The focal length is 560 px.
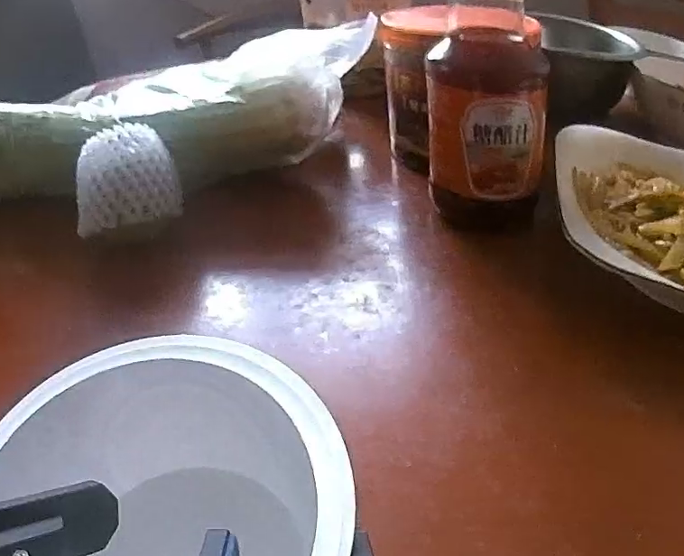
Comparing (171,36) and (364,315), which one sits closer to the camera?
(364,315)

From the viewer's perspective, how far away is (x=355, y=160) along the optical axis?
365 millimetres

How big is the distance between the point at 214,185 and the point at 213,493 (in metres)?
0.243

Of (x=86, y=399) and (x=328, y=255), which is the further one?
(x=328, y=255)

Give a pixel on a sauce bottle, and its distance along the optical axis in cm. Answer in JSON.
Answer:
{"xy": [485, 118], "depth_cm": 25.1}

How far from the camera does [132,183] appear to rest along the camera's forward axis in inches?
10.87

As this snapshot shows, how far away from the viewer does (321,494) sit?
0.108 metres

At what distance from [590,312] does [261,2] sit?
1.204 m

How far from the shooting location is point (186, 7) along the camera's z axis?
1200 mm

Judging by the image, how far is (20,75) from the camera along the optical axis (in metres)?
0.989

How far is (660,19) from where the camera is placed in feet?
2.971

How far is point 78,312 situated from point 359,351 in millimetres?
150

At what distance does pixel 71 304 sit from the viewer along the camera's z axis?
0.900ft

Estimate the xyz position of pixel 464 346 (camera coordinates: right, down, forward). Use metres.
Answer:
(0.051, 0.027, 0.225)

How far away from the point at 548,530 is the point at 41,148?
35.9 centimetres

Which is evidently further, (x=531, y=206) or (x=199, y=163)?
(x=199, y=163)

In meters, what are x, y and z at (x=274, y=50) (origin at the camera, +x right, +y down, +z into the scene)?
(-0.037, -0.139, 0.315)

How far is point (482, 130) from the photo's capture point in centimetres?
25.5
